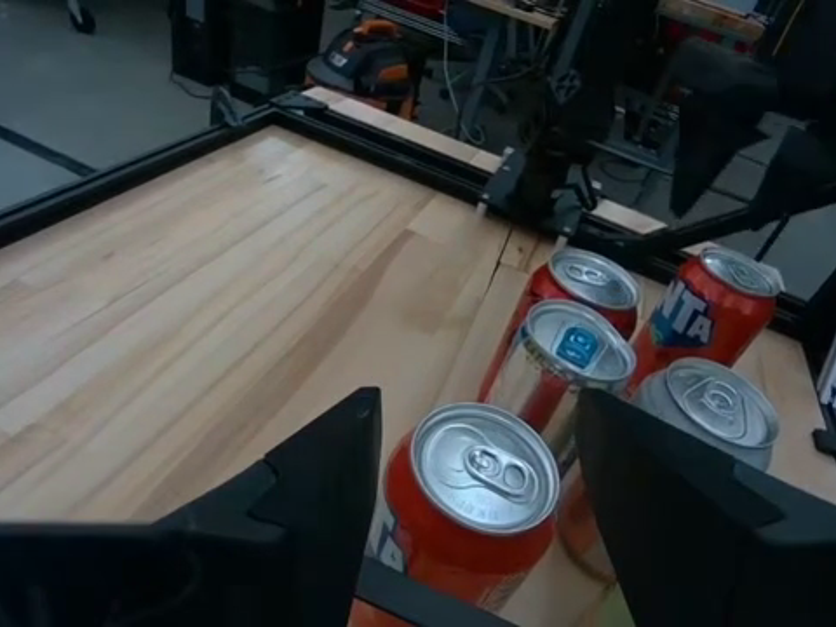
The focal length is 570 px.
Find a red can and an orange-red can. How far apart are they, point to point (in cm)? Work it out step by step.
Red can: pixel (713, 312), depth: about 36.7 cm
Orange-red can: pixel (460, 528), depth: about 18.3 cm
Difference in the image plane: about 18.8 cm
Depth difference = 36.7 - 18.3 = 18.4 cm
Straight-line distance = sqrt(difference in the image plane^2 + depth difference^2) = sqrt(18.8^2 + 18.4^2) = 26.3 cm
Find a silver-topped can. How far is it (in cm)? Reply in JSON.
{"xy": [697, 394], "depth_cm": 25.9}
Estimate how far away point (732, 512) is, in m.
0.062
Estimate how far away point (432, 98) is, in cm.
330.3
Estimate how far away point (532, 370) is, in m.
0.247
